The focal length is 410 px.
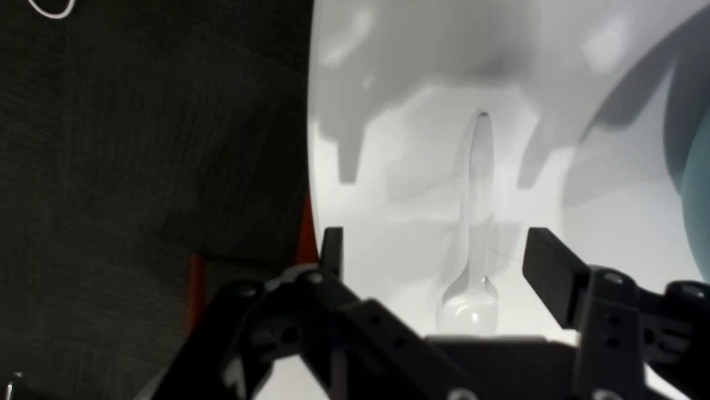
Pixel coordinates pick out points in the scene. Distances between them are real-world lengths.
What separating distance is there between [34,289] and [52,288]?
6.0 centimetres

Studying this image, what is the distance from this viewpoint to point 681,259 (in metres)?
0.215

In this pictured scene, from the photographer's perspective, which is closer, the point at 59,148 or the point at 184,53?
the point at 184,53

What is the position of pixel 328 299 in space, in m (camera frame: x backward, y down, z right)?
(-0.109, 0.026, -0.008)

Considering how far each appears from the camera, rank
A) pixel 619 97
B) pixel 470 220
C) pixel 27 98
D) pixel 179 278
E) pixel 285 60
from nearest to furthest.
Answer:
pixel 619 97
pixel 470 220
pixel 285 60
pixel 27 98
pixel 179 278

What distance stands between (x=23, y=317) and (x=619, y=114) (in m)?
1.666

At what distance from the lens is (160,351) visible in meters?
1.323

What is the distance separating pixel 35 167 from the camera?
0.992 meters

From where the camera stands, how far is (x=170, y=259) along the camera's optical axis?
3.683ft

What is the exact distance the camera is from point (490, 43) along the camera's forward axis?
0.158 m

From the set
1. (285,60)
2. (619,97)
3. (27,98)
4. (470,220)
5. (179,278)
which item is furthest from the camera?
(179,278)

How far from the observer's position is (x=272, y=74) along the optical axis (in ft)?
2.756

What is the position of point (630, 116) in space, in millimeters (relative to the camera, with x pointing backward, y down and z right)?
(-175, -36, 117)

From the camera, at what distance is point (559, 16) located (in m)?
0.153

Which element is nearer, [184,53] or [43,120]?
[184,53]

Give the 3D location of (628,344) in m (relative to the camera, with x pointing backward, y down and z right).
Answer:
(-0.085, 0.030, 0.057)

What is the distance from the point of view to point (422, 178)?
191 millimetres

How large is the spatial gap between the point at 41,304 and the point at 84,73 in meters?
0.810

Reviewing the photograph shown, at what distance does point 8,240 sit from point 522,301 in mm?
1379

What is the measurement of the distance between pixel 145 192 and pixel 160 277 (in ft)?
0.927

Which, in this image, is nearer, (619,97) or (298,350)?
(298,350)

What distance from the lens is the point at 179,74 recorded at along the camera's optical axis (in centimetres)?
85.2

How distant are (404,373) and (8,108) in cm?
117.9
